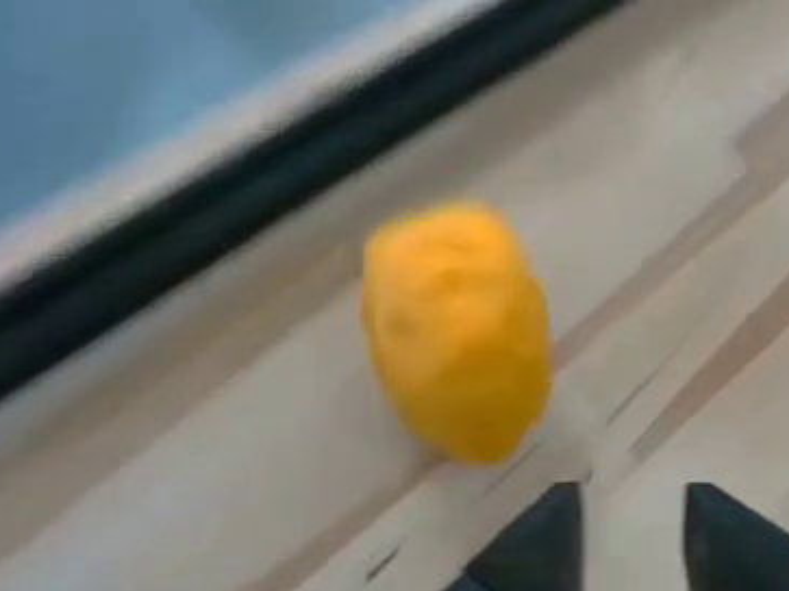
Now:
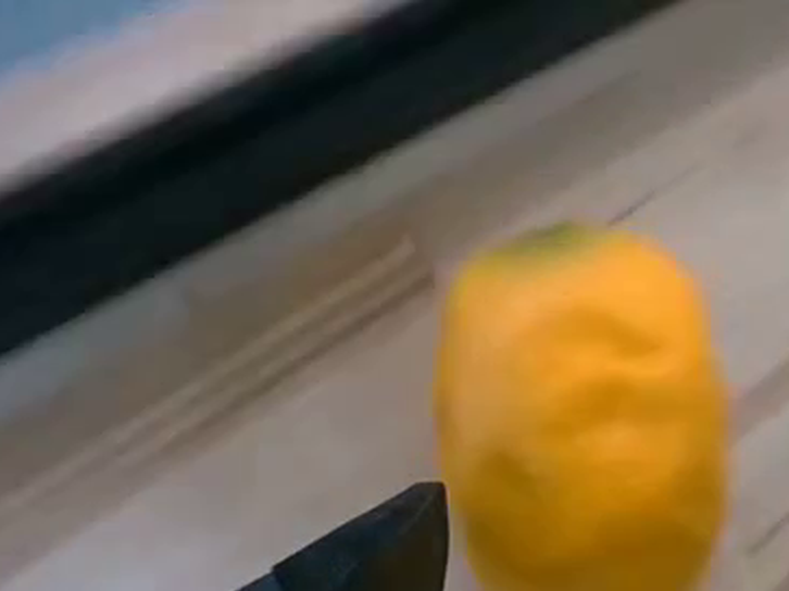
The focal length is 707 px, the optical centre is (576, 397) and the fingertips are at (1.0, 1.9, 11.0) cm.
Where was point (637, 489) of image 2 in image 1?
[480, 326]
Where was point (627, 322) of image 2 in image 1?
[463, 239]
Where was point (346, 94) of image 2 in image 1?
[294, 159]
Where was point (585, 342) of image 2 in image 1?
[439, 251]
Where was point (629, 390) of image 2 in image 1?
[467, 272]
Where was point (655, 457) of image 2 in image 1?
[489, 305]
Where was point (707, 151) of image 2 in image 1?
[536, 168]
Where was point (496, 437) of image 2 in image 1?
[395, 308]
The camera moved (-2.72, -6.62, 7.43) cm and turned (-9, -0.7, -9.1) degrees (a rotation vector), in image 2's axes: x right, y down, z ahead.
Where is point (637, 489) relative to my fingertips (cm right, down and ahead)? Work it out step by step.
Match in image 1: (480, 326)
Lens distortion: small
Corrected for the turn = (480, 326) rotated by (9, 0.7, 9.1) degrees = (508, 197)
Disparity in y = 197 - 489 = -292 px
Pixels from centre = 197 - 397 = -200 px
Depth = (focal length * move down - pixels from centre * move ahead) / disparity = (707 * (-6.62) - (-200) * 7.43) / (-292) = (-4680.34 - (-1486)) / (-292) = -3194.34 / (-292) = 10.9 cm
Right of the camera = (x - centre x) * depth / focal length = (637 - 576) * 10.9 / 707 = 0.9 cm
Down from the camera = (y - centre y) * depth / focal length = (489 - 397) * 10.9 / 707 = 1.4 cm
Offset = (right, down, depth) - fingertips = (0.9, 1.4, 10.9) - (1.0, 1.9, 11.0) = (-0.1, -0.5, -0.1) cm
Between the fingers? yes
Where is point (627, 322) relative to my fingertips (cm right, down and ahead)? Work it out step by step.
Match in image 1: (463, 239)
Lens distortion: small
Corrected for the turn = (463, 239) rotated by (9, 0.7, 9.1) degrees = (503, 102)
Disparity in y = 102 - 322 = -220 px
Pixels from centre = 102 - 397 = -295 px
Depth = (focal length * move down - pixels from centre * move ahead) / disparity = (707 * (-6.62) - (-295) * 7.43) / (-220) = (-4680.34 - (-2191.85)) / (-220) = -2488.49 / (-220) = 11.3 cm
Right of the camera = (x - centre x) * depth / focal length = (627 - 576) * 11.3 / 707 = 0.8 cm
Down from the camera = (y - centre y) * depth / focal length = (322 - 397) * 11.3 / 707 = -1.2 cm
Offset = (right, down, depth) - fingertips = (0.8, -1.2, 11.3) - (1.0, 1.9, 11.0) = (-0.2, -3.1, 0.3) cm
Between the fingers? no
